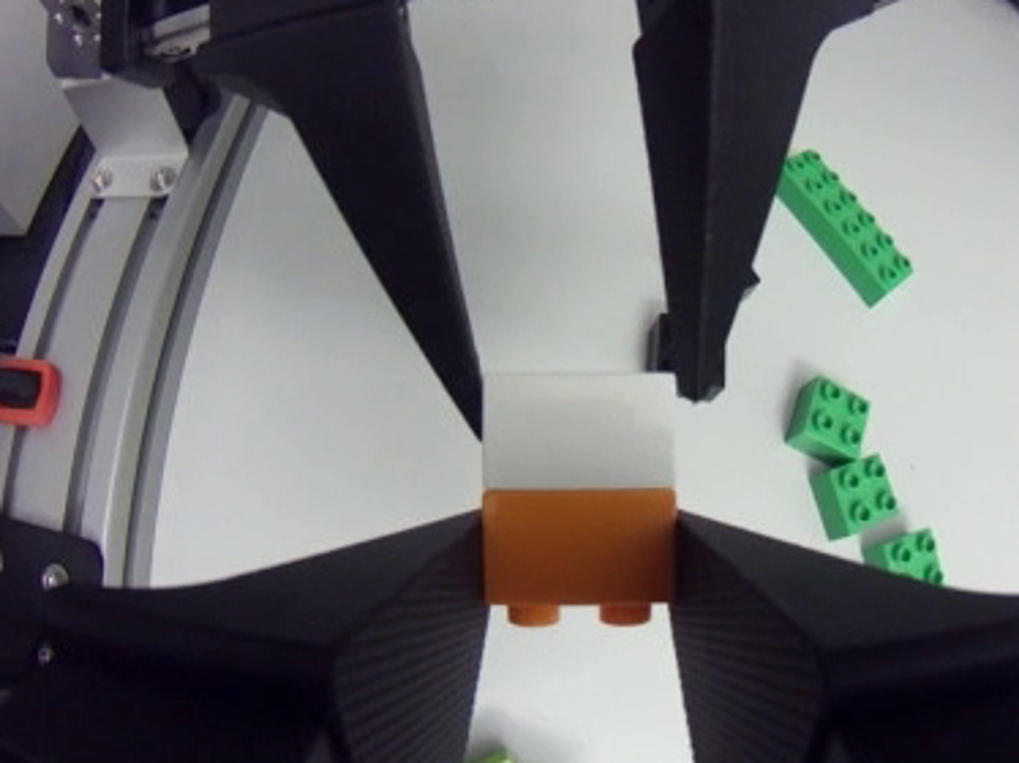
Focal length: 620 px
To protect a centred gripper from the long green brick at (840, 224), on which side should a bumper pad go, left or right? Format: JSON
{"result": "right"}
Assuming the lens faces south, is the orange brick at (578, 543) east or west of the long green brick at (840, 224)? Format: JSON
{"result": "east"}
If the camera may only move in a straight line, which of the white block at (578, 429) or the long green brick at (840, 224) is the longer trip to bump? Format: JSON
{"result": "the long green brick"}
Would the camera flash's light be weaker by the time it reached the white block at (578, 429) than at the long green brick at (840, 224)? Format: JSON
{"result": "no"}
